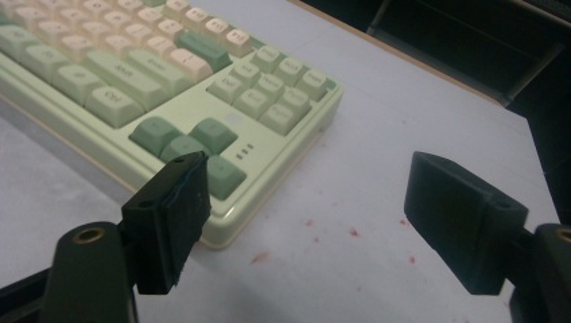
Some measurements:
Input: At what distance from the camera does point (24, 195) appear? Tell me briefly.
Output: The range from the camera to point (24, 195) is 12.8 centimetres.
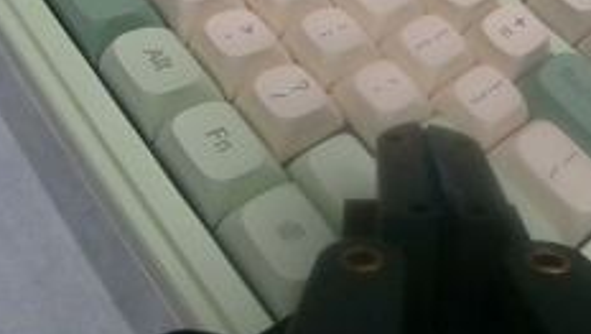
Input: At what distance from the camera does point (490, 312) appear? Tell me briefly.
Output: The range from the camera to point (490, 312) is 7.1 centimetres.
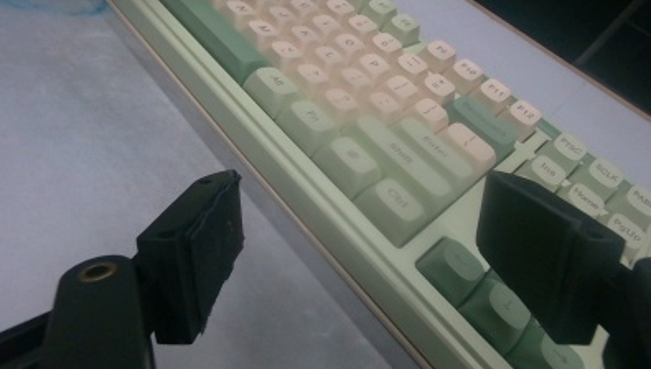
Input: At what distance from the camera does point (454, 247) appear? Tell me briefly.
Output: The range from the camera to point (454, 247) is 11.8 centimetres.
